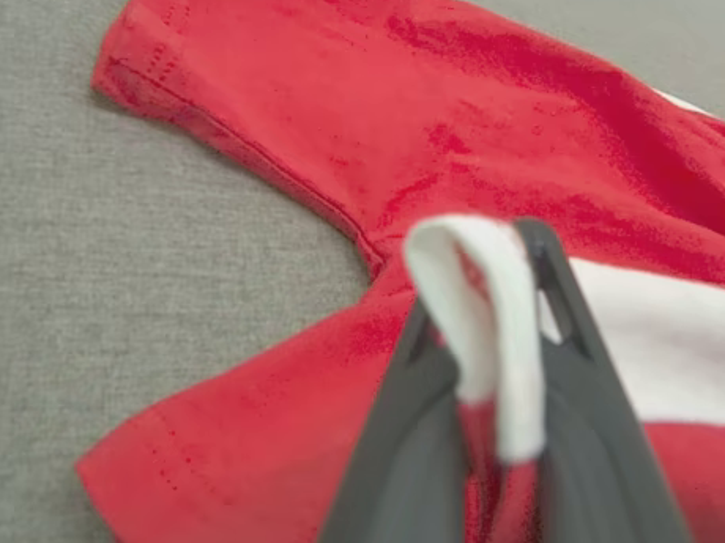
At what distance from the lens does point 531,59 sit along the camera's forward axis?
0.311 m

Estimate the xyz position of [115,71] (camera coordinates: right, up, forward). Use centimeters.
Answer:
(-7.3, 6.0, 24.3)

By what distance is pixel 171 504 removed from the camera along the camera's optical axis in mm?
164

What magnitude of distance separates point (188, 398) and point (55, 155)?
3.51 inches

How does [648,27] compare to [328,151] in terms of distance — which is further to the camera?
[648,27]

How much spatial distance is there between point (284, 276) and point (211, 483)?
7.1 cm

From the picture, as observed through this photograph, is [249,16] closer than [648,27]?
Yes

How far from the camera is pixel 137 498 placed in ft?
0.541

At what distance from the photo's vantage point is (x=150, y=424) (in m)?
0.174

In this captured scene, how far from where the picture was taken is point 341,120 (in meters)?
0.259

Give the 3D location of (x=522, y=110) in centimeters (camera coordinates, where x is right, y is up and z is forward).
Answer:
(6.3, 6.4, 29.7)

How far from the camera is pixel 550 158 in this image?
28.9 cm

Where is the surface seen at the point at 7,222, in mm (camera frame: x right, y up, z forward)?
(-86, 13, 209)

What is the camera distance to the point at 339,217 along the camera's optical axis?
0.781ft

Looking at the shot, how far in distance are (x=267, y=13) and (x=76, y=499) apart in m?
0.183

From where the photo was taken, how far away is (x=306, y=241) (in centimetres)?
23.4

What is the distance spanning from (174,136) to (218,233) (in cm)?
4.0

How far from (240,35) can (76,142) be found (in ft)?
0.236

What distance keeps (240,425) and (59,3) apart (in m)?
0.177

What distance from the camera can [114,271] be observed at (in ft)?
0.683

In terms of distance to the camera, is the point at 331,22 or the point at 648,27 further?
the point at 648,27
